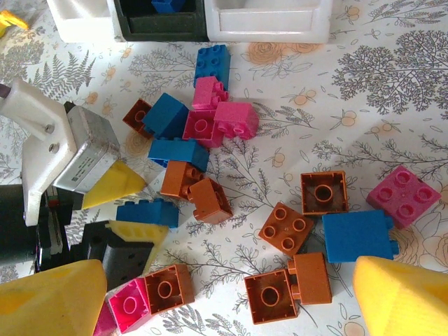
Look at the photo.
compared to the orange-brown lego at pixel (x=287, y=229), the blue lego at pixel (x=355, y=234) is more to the right in this shot.
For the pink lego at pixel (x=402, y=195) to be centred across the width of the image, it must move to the left.
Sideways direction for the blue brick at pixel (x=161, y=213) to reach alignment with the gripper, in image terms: right.
